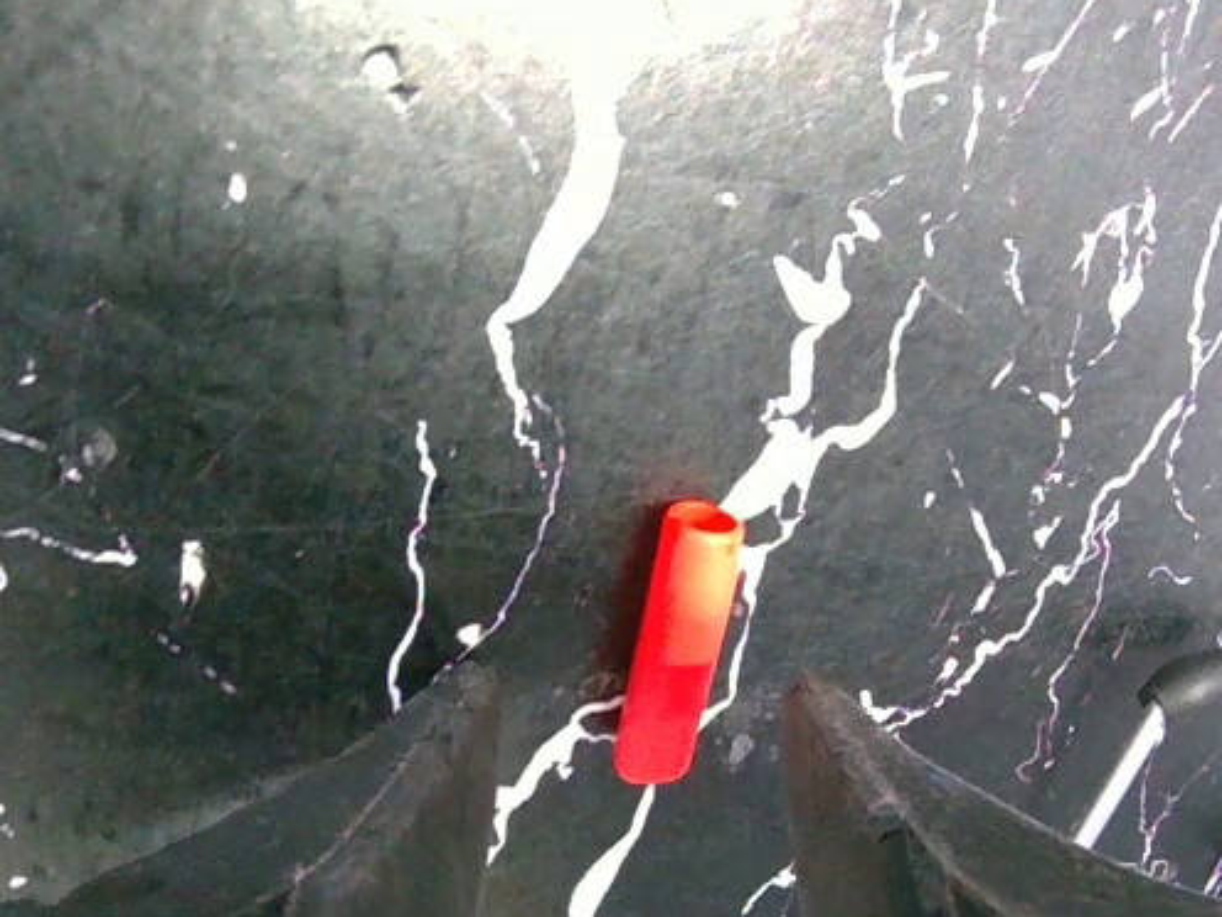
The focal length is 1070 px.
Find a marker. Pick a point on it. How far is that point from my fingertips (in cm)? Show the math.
Where the fingertips would meet: at (633, 684), depth ≈ 14.9 cm
Marker: at (695, 573), depth ≈ 14.6 cm
Forward = object depth - fingertip depth = 14.6 - 14.9 = -0.3 cm
Right of the fingertips ≈ 0.9 cm
Down from the fingertips ≈ -1.6 cm
Straight-line distance = √(forward² + right² + down²) = √((-0.3)² + 0.9² + (-1.6)²) = 1.9 cm
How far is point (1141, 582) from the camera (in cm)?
20.4
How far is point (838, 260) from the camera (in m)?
0.139
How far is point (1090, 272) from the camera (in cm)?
15.8
